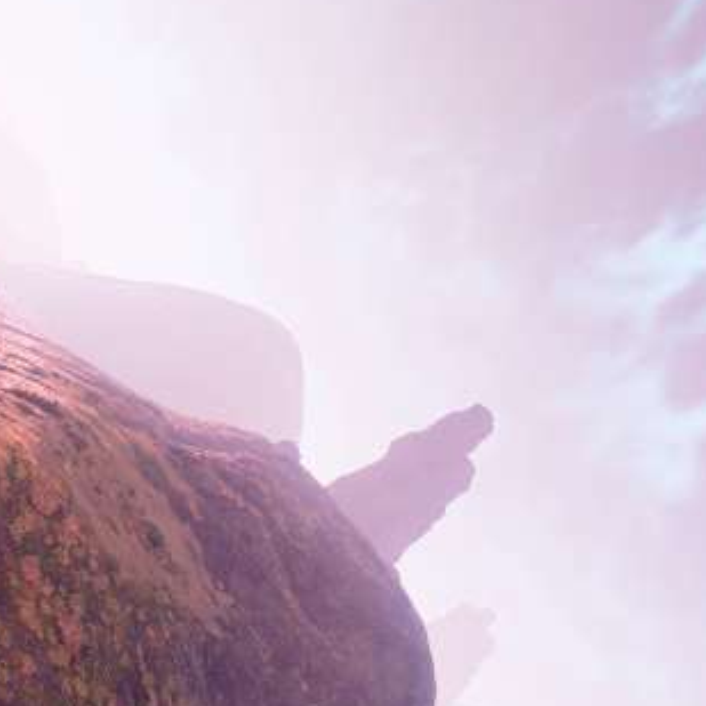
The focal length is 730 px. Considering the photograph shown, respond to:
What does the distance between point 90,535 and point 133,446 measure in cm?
1551

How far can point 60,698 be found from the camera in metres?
23.1

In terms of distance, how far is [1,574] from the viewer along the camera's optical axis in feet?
78.5

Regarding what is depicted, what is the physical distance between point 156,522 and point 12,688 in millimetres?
20348

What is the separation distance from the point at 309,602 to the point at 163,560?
1876 cm

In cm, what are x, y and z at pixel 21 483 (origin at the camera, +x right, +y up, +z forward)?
(-1368, -535, 2799)

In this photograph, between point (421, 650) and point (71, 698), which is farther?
point (421, 650)

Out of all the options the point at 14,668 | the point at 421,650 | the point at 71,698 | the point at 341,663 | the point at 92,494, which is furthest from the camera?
the point at 421,650

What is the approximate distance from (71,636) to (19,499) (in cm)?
583

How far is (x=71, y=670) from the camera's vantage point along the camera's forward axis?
24508 mm

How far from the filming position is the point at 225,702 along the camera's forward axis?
38413 mm

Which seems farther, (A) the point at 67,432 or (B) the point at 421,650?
(B) the point at 421,650

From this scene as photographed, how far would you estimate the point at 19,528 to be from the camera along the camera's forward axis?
1030 inches

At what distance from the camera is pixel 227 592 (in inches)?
1793

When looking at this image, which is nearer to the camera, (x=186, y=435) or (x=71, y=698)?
(x=71, y=698)

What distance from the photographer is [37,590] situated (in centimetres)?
2535

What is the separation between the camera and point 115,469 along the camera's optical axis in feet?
134

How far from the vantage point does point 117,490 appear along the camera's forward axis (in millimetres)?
38888

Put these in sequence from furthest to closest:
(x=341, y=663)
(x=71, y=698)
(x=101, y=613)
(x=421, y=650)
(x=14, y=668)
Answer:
(x=421, y=650), (x=341, y=663), (x=101, y=613), (x=71, y=698), (x=14, y=668)

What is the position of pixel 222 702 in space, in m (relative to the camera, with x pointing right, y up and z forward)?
(-7.38, -19.29, 38.22)

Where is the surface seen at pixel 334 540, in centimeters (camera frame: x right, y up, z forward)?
(-221, -1737, 6615)

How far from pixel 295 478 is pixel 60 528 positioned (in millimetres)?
44479

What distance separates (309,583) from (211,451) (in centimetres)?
1749
